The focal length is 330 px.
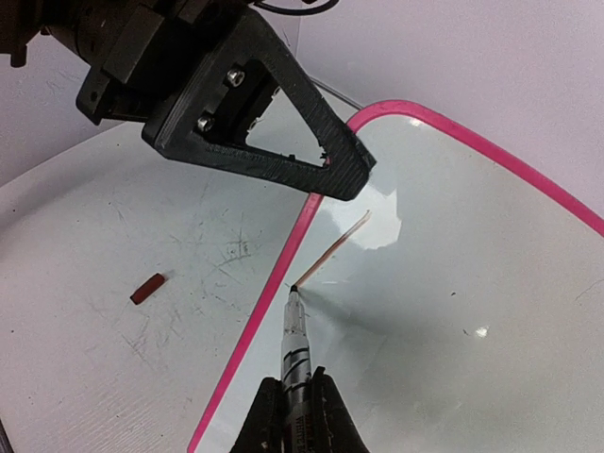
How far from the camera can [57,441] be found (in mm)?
203

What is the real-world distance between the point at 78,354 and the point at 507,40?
0.682 m

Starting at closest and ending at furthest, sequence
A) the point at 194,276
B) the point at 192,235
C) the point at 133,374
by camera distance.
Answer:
1. the point at 133,374
2. the point at 194,276
3. the point at 192,235

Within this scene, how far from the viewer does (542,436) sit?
0.107 meters

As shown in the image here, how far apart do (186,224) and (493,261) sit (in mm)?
345

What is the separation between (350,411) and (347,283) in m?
0.069

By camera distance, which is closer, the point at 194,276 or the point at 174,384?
the point at 174,384

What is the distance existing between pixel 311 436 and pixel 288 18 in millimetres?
769

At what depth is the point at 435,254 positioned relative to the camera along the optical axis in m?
0.119

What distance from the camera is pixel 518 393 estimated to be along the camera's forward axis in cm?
11.1

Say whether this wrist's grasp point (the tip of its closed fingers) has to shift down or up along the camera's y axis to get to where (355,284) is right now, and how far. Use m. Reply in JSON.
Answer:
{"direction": "up", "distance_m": 0.027}

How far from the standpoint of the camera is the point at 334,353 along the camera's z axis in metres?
0.141

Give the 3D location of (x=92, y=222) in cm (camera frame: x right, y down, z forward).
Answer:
(-26.3, -0.6, 36.7)

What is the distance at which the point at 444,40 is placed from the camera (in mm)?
441

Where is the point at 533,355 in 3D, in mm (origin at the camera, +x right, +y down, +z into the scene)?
(104, 56, 107)

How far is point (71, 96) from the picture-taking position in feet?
1.350

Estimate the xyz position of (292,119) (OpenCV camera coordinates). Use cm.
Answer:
(-0.4, -18.9, 54.9)

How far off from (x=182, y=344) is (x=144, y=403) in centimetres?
7.0

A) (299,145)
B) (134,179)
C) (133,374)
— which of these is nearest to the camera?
(133,374)

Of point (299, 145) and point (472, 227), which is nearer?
point (472, 227)

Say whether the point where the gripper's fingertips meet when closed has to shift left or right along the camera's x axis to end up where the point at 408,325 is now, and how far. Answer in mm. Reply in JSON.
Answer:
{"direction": "right", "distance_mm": 46}

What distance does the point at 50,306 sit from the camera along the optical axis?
0.287m

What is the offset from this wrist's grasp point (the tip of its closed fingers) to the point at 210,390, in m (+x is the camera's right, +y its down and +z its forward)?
(-0.079, 0.099, 0.173)

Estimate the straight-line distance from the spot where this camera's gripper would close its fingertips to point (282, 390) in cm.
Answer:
1.1

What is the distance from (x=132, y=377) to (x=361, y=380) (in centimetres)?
23.3

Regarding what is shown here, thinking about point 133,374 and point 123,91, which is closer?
point 123,91

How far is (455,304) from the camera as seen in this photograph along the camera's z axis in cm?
11.9
